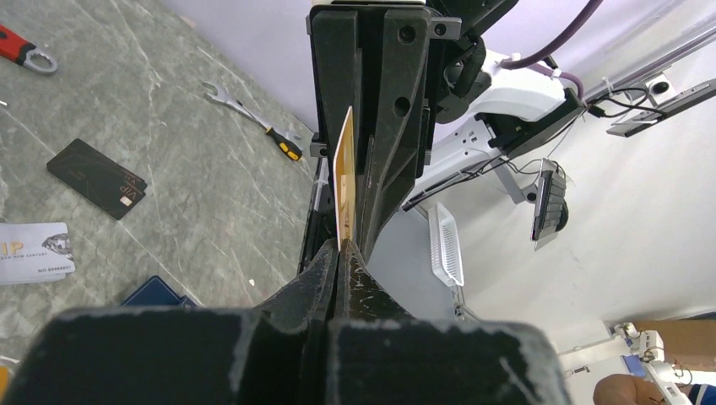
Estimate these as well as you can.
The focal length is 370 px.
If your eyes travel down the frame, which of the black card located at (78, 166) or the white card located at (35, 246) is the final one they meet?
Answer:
the white card
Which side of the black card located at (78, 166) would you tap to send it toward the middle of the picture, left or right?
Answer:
left
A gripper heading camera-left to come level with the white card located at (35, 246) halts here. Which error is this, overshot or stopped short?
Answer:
stopped short
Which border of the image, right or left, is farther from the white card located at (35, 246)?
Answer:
right
